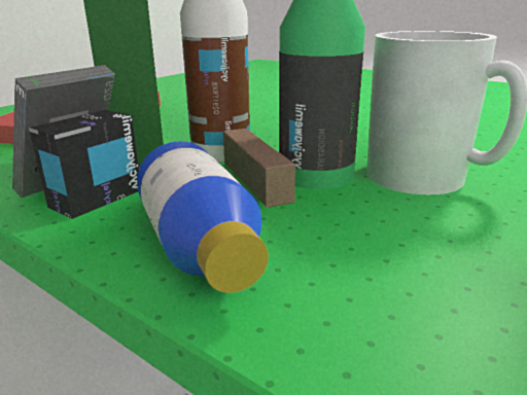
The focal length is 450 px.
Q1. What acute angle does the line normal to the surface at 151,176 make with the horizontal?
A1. 38 deg

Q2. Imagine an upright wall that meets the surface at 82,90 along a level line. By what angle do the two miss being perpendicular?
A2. 62 deg

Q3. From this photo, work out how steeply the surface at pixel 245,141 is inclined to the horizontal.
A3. 1 deg

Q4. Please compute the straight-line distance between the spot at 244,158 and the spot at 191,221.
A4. 0.14 m

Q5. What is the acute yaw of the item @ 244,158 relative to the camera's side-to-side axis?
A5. 68 deg

